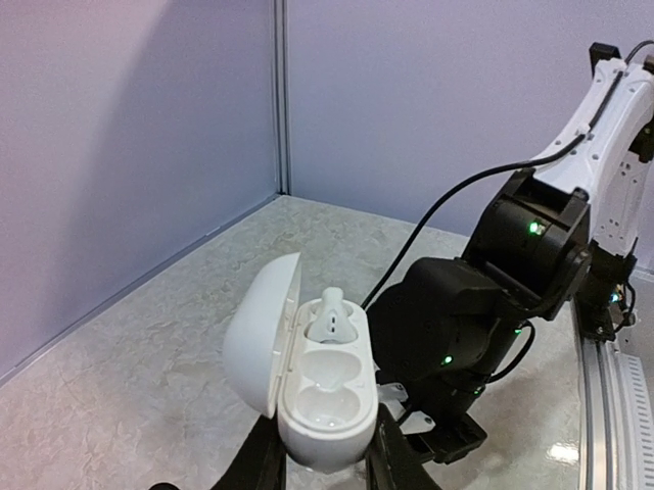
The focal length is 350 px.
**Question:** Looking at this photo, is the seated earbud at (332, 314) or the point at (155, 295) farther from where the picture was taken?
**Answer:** the point at (155, 295)

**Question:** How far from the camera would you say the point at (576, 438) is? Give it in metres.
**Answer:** 0.290 m

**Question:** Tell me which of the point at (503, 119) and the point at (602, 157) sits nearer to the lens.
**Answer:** the point at (602, 157)

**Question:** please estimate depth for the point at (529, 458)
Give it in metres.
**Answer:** 0.283 m

